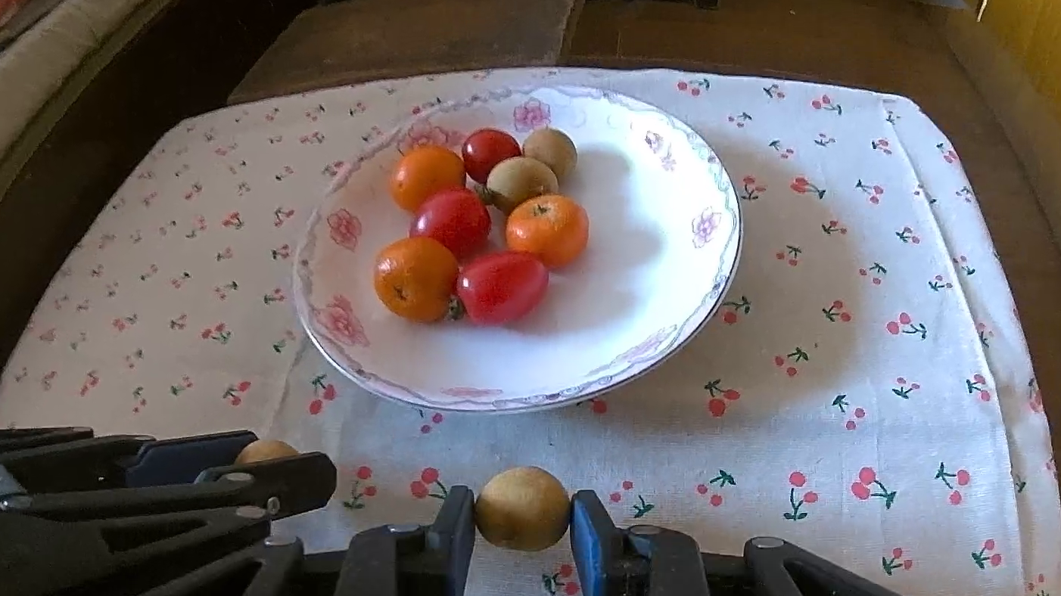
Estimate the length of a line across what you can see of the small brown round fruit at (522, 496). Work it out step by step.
Actual size ≈ 2.1 cm
Opposite edges: (522, 467), (522, 550)
Apparent size = 550 - 467 = 83 px
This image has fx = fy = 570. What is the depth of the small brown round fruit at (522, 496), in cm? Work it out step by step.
Distance from the camera = focal length · actual size / apparent size = 570 · 2.1 / 83 = 14.4 cm
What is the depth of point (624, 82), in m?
0.296
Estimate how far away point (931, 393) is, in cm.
18.2
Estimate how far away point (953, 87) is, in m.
0.643
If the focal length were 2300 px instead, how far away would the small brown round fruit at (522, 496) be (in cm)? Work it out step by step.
Distance from the camera = focal length · actual size / apparent size = 2300 · 2.1 / 83 = 58.2 cm
